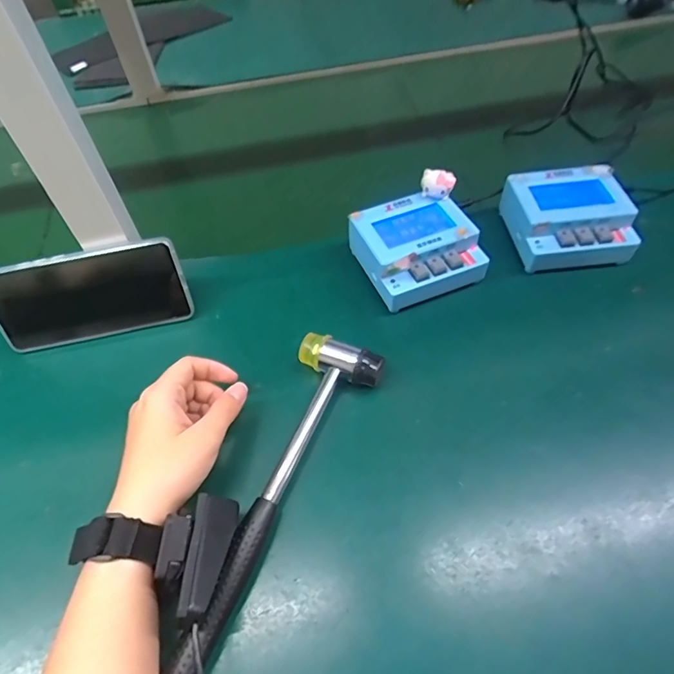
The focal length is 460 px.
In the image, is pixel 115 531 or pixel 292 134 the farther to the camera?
pixel 292 134

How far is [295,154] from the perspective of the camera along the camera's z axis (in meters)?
0.85

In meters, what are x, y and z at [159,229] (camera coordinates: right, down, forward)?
(-0.330, -0.200, 0.856)

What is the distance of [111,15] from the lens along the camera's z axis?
641 mm

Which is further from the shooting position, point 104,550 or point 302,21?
point 302,21

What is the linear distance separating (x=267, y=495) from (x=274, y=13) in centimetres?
107.5

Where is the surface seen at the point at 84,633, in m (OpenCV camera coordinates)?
(-0.133, 0.156, 0.242)

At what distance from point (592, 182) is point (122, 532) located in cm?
50.4

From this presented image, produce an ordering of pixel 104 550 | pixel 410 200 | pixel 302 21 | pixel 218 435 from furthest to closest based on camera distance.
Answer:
pixel 302 21 → pixel 410 200 → pixel 218 435 → pixel 104 550

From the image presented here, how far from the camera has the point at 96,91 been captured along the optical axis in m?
0.71

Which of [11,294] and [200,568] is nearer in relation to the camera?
[200,568]

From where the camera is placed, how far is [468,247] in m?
0.44

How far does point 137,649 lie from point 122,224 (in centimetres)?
31.5

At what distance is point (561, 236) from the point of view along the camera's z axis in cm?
43.1

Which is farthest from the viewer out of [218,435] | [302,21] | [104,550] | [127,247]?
[302,21]

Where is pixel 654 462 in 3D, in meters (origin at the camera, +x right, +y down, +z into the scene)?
(0.324, 0.128, 0.469)

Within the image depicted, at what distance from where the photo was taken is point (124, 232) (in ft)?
1.30

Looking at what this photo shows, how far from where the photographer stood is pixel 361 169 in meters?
0.84

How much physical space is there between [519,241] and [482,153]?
0.29 m

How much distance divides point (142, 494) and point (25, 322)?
1.461 ft

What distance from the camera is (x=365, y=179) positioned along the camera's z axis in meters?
0.85

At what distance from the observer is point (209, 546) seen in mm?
276

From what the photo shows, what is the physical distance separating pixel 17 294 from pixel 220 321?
336 millimetres
